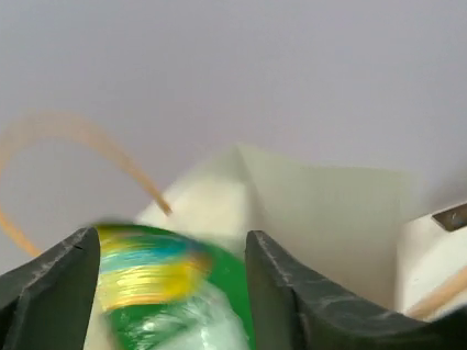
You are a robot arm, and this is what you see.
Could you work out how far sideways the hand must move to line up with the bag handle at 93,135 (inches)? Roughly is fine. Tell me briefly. Roughly 3 inches left for the bag handle at 93,135.
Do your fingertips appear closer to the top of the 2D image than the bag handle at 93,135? No.
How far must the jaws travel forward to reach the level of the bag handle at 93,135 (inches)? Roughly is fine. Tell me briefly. The bag handle at 93,135 is 8 inches ahead.
